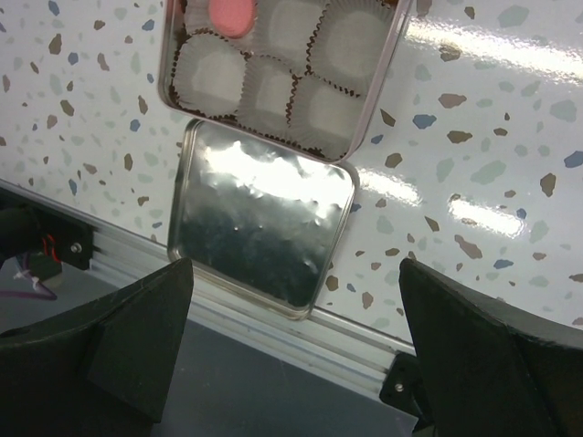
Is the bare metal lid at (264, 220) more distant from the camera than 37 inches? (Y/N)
N
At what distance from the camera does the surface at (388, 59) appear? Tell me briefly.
About 11.3 inches from the camera.
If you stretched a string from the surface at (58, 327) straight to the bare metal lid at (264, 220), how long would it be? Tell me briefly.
approx 12.1 inches
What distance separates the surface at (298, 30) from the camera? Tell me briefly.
Around 12.2 inches.
